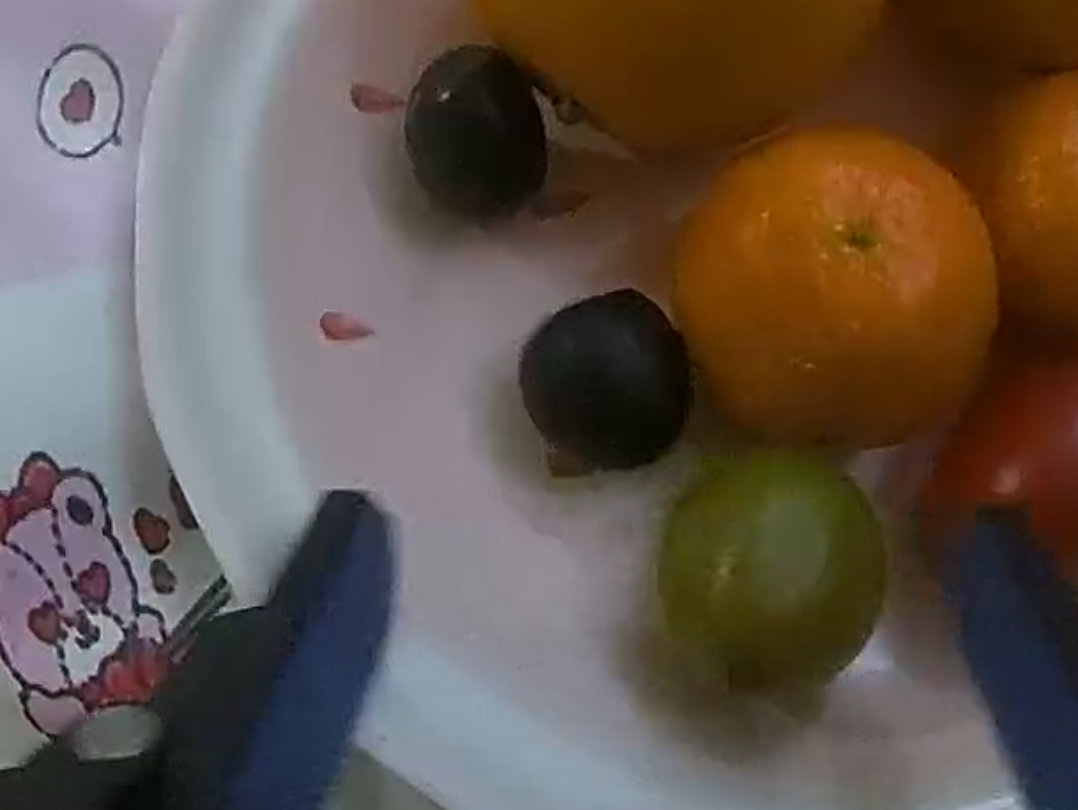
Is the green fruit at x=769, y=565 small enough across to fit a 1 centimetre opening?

No

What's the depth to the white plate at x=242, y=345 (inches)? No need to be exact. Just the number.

5

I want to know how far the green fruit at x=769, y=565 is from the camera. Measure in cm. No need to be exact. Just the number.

13

